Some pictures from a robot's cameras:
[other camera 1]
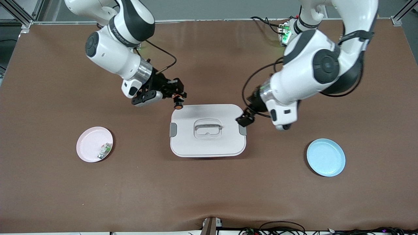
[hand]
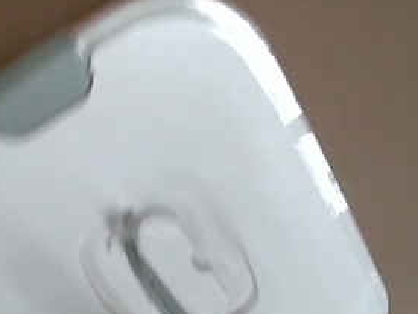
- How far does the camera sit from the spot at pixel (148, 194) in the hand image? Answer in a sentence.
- Relative to the camera, the spot at pixel (148, 194) in the hand image sits at a depth of 36 cm.
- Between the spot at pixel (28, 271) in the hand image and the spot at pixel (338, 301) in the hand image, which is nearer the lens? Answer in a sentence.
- Comparing the spot at pixel (338, 301) in the hand image with the spot at pixel (28, 271) in the hand image, the nearer to the camera is the spot at pixel (28, 271) in the hand image.
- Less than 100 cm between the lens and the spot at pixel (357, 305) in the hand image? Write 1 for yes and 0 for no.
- 1
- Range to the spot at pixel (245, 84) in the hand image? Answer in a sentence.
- Relative to the camera, the spot at pixel (245, 84) in the hand image sits at a depth of 34 cm.
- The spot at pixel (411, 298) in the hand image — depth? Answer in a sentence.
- Measured from the camera, the spot at pixel (411, 298) in the hand image is 67 cm away.
